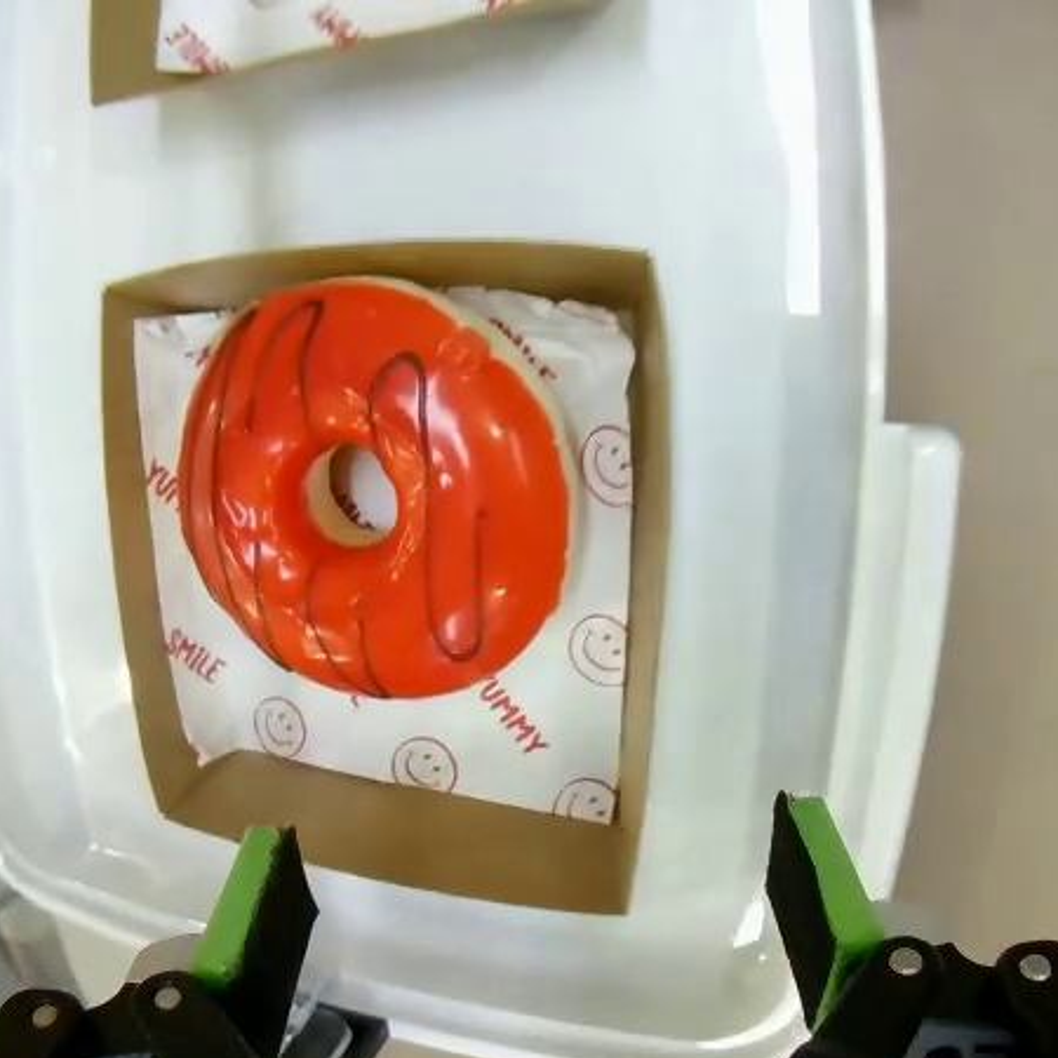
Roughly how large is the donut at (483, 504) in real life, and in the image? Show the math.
Real size: about 8.8 cm
Edges: (375, 280), (375, 697)
Apparent size = 697 - 280 = 417 px
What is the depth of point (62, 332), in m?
0.234
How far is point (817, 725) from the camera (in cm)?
18.3
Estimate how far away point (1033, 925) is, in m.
0.184
